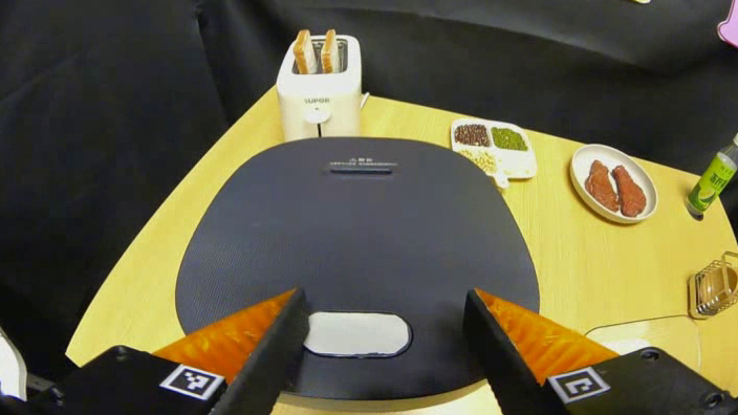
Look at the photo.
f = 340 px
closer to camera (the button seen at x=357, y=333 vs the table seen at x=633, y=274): The button
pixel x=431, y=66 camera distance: 62.9 cm
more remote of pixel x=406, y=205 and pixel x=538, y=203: Pixel x=538, y=203
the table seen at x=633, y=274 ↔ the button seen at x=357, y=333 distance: 44.1 cm
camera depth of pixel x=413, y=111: 61.2 cm
